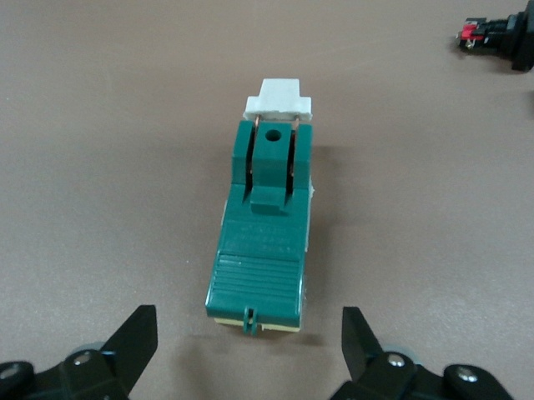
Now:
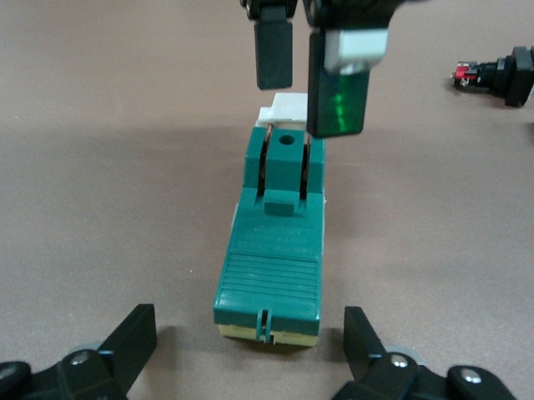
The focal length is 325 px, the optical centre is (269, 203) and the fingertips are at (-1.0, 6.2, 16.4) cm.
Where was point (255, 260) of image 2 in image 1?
[242, 260]
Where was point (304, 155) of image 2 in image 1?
[290, 149]
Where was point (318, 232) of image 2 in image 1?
[302, 230]
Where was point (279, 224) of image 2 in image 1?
[265, 223]
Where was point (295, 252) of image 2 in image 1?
[279, 252]
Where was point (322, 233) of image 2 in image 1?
[306, 231]
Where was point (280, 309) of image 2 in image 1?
[265, 308]
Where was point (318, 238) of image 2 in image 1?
[301, 237]
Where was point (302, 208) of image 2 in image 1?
[288, 205]
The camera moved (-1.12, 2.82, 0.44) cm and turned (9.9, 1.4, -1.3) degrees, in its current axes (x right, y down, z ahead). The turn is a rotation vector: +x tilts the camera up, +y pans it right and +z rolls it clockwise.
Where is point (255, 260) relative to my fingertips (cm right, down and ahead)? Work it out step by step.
In image 1: (242, 260)
Lens distortion: small
Without the rotation = (242, 260) rotated by (-9.9, -1.4, 1.3) degrees = (230, 320)
Disparity in y = 320 - 260 = 60 px
Pixels from centre = 320 - 203 = 117 px
Depth = (focal length × move down - pixels from centre × move ahead) / disparity = (325 × 2.82 - 117 × 0.44) / 60 = (916.5 - 51.48) / 60 = 865.02 / 60 = 14.4 cm
Right of the camera = (x - centre x) × depth / focal length = (255 - 269) × 14.4 / 325 = -0.6 cm
Down from the camera = (y - centre y) × depth / focal length = (260 - 203) × 14.4 / 325 = 2.5 cm
Offset = (right, down, depth) - fingertips = (-0.6, 2.5, 14.4) - (-1.0, 6.2, 16.4) = (0.4, -3.7, -2.0) cm
Between the fingers? no
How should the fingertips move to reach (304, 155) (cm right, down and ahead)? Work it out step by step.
In image 1: (290, 149)
Lens distortion: small
Without the rotation = (290, 149) rotated by (-9.9, -1.4, 1.3) degrees = (282, 206)
Disparity in y = 206 - 155 = 51 px
Pixels from centre = 206 - 203 = 3 px
Depth = (focal length × move down - pixels from centre × move ahead) / disparity = (325 × 2.82 - 3 × 0.44) / 51 = (916.5 - 1.32) / 51 = 915.18 / 51 = 17.9 cm
Right of the camera = (x - centre x) × depth / focal length = (304 - 269) × 17.9 / 325 = 1.9 cm
Down from the camera = (y - centre y) × depth / focal length = (155 - 203) × 17.9 / 325 = -2.6 cm
Offset = (right, down, depth) - fingertips = (1.9, -2.6, 17.9) - (-1.0, 6.2, 16.4) = (2.9, -8.8, 1.5) cm
Between the fingers? no
